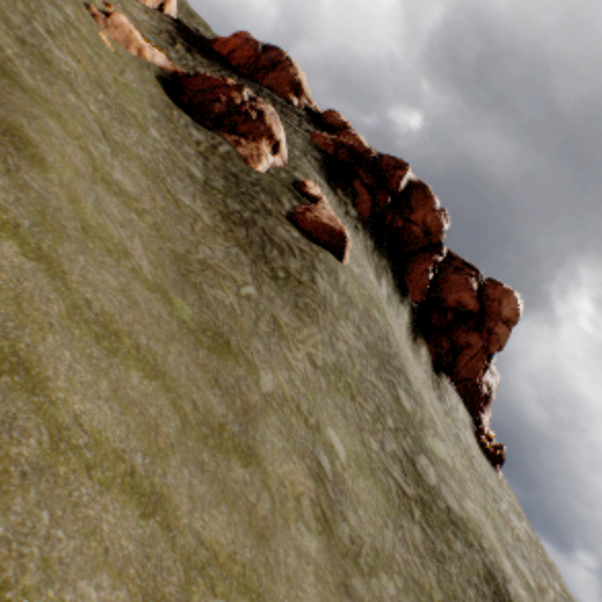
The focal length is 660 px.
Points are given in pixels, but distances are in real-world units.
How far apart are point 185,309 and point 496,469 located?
103 feet

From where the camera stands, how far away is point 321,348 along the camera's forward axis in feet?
73.3

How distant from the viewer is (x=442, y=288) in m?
44.8

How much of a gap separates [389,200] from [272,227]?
44.1 ft

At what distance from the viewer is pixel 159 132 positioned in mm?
24343

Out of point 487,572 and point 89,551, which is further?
point 487,572

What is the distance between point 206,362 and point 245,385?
1395 millimetres

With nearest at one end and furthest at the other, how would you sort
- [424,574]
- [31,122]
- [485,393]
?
[31,122], [424,574], [485,393]

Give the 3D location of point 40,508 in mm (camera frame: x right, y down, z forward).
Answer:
(-2727, 2206, 7702)

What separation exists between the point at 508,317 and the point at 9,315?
39.3m

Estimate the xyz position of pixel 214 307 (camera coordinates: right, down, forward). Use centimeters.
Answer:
(-212, 11, 1772)

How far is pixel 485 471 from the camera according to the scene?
38.5 meters

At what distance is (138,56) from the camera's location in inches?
1162

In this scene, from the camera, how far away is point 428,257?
124 feet

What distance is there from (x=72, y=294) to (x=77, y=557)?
499 cm

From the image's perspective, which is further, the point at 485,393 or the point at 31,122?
the point at 485,393

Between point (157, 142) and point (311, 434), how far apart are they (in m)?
11.5

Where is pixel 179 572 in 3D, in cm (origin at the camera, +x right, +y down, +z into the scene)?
(-164, 385, 997)

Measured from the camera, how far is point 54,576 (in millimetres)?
7414

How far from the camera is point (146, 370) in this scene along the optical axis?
12642 millimetres

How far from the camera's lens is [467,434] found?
40.7 m

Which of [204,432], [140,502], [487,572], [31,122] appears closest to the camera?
[140,502]

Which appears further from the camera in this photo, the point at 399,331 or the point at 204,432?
the point at 399,331
